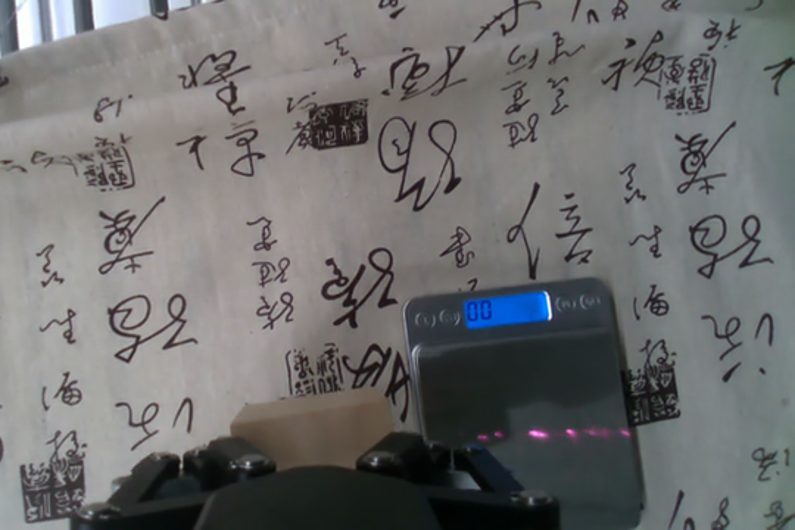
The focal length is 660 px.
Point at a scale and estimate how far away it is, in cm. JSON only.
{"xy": [516, 346], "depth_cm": 32.3}
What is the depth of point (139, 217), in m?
0.330
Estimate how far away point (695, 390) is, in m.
0.334
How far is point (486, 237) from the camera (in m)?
0.336
